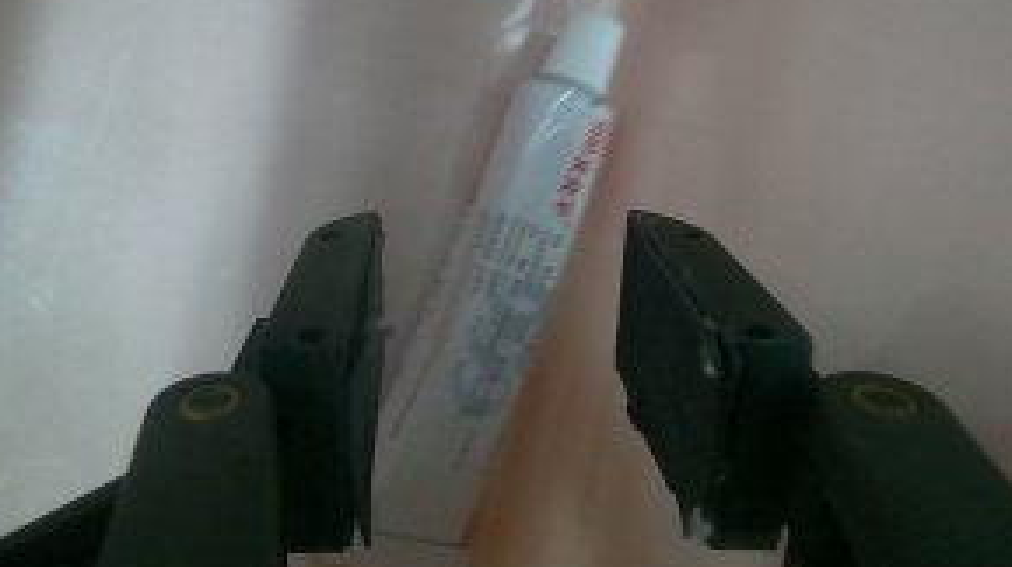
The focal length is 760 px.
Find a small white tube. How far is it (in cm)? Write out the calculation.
Position in the image: (460, 376)
Edges: (399, 538), (593, 16)
Apparent size = √((593 − 399)² + (538 − 16)²) = 557 px
Physical size ≈ 12.6 cm
Distance from the camera = focal length × physical size ÷ apparent size = 760 × 12.6 ÷ 557 = 17.2 cm
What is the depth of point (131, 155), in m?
0.150
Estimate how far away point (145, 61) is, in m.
0.150
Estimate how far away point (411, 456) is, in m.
0.167
